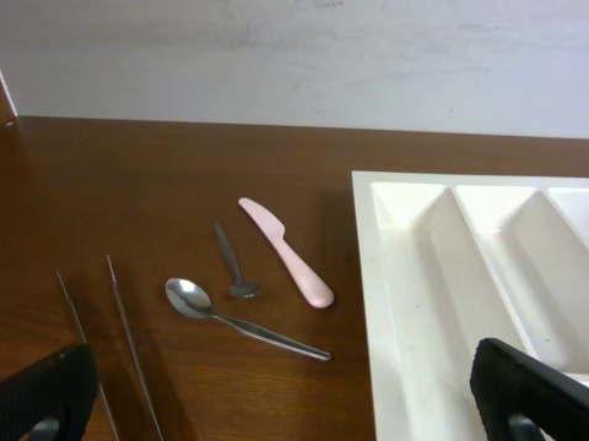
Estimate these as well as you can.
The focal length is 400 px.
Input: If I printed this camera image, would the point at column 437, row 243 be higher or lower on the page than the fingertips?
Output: In the camera image, the point at column 437, row 243 appears higher than the fingertips.
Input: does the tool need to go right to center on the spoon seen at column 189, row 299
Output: no
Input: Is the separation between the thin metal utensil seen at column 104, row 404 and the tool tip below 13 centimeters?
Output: no
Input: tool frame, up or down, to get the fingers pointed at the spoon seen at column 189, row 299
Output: In the gripper's own frame, pointing straight at the spoon seen at column 189, row 299 requires the gripper to move down.
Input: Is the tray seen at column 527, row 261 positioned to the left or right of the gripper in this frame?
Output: Hmm, right.
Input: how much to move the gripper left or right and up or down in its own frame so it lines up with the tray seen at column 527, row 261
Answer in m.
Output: Aligning the claw with the tray seen at column 527, row 261 in the end effector's frame takes 0.219 meters right and 0.120 meters down.
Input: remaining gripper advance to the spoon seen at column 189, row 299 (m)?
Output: Around 0.195 meters to go.
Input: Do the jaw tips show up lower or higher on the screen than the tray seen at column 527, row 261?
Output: In the 2D image, the jaw tips appear lower than the tray seen at column 527, row 261.
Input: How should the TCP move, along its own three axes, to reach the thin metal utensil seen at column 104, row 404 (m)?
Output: Move the gripper 0.117 meters left, 0.146 meters down and 0.105 meters forward.
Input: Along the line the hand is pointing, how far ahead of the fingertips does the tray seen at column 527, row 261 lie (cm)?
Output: 23.9 centimeters forward.
